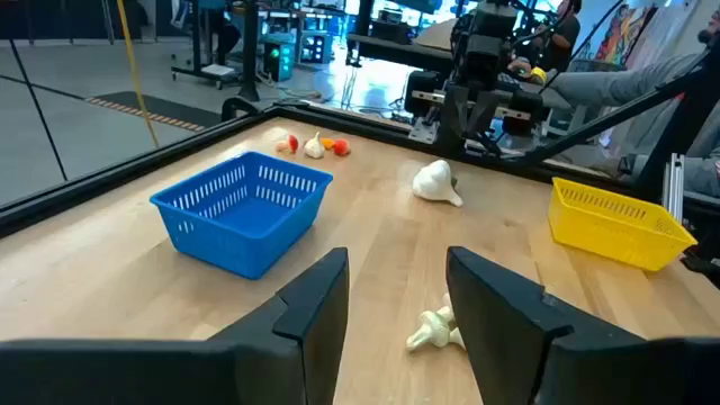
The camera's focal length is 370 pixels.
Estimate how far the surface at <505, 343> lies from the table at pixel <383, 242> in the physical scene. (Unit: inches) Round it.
14
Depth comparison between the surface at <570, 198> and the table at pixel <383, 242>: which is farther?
surface at <570, 198>
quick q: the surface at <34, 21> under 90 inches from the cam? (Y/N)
N
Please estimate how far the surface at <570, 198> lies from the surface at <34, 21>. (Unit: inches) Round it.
223
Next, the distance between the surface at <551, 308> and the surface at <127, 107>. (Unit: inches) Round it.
147
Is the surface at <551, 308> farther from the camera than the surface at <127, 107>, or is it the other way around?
surface at <127, 107>
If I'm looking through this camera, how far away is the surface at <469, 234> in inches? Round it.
18
